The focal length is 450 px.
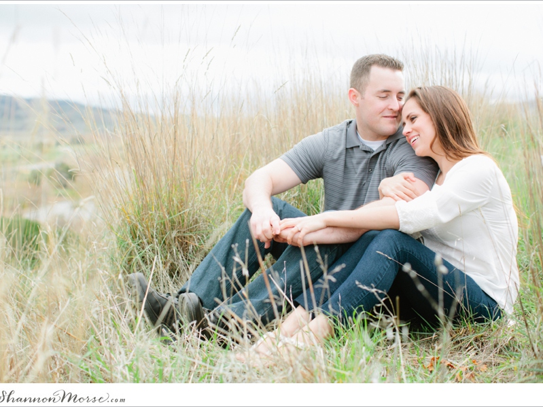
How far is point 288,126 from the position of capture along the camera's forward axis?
329 cm

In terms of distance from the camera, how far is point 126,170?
248 centimetres

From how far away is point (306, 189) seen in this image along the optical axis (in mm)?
3016

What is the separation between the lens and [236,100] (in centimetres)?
350

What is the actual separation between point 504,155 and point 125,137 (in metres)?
3.67

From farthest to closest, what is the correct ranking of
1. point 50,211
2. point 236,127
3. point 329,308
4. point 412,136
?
point 236,127
point 50,211
point 412,136
point 329,308

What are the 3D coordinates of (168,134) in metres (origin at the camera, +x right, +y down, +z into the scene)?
(-0.57, -0.38, 2.49)

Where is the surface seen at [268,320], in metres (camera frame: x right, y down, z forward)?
(-0.01, 0.50, 1.91)

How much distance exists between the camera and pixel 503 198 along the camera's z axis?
67.7 inches

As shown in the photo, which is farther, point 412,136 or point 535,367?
point 412,136

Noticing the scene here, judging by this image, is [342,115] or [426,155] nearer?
[426,155]

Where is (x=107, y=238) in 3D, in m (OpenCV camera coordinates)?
(-0.89, 0.19, 2.46)

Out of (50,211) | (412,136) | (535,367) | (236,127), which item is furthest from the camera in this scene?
(236,127)

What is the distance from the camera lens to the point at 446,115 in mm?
1865

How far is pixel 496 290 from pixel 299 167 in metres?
1.11

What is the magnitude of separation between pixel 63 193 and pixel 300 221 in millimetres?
1405

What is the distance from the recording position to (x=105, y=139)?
2.44 m

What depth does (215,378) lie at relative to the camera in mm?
1519

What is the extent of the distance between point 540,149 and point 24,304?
6.87 feet

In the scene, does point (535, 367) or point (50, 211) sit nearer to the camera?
point (535, 367)

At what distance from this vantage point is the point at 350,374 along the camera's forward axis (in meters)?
1.32

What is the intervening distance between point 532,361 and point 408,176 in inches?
34.2

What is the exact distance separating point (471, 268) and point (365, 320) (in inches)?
19.7
